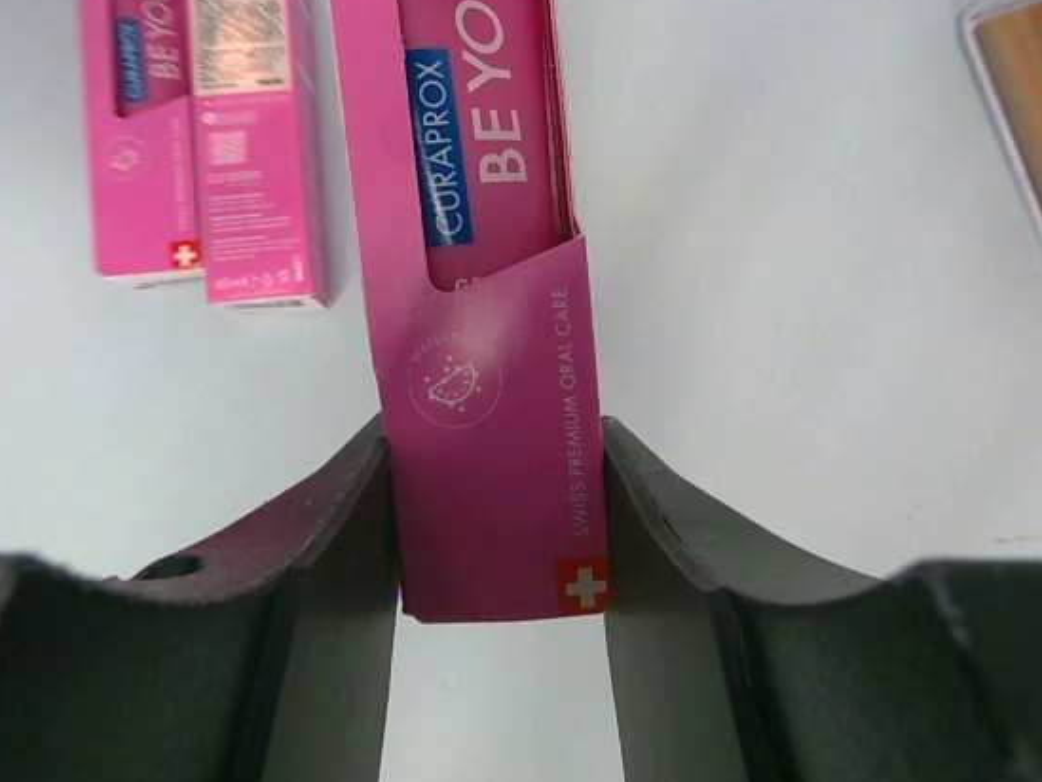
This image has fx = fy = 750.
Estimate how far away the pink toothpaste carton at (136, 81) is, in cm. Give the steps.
Real size ≈ 3.5 cm
Endpoints: (83, 85), (189, 78)
Size in the image = √((189 − 83)² + (85 − 78)²) = 106 px
Depth = focal length × real size ÷ size in the image = 750 × 3.5 ÷ 106 = 24.8 cm
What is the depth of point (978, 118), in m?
0.315
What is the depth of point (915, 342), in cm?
30.6
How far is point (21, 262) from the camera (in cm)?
28.2
